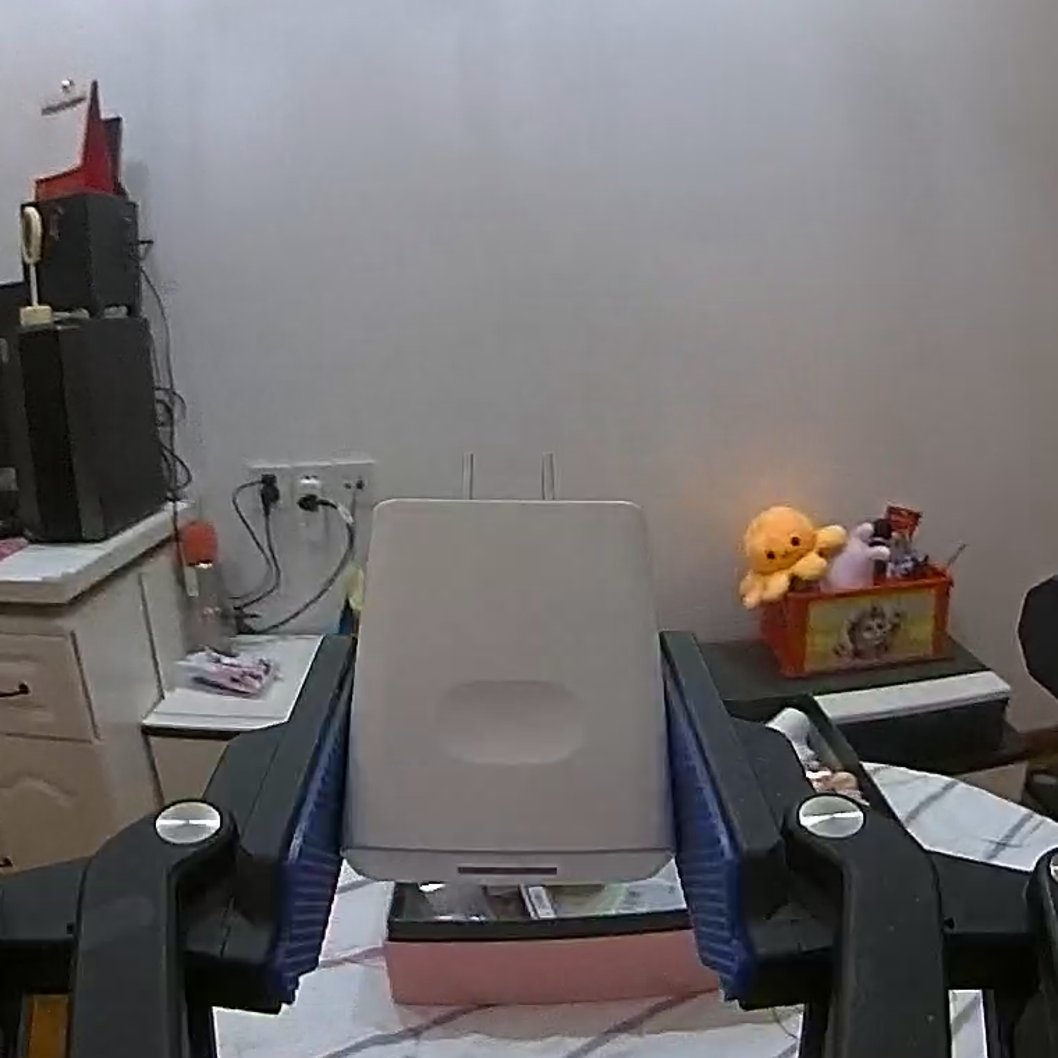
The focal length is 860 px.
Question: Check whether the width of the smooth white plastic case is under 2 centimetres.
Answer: nope

